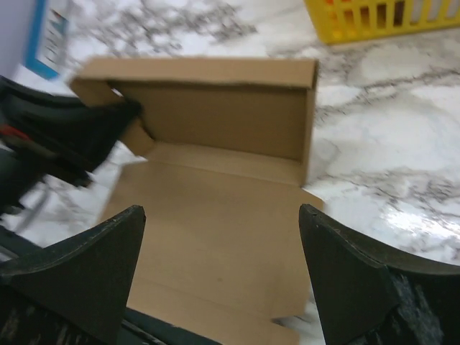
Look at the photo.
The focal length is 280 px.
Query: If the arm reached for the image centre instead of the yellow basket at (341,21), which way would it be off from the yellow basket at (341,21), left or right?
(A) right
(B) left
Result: B
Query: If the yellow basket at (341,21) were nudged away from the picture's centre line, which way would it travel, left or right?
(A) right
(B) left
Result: A
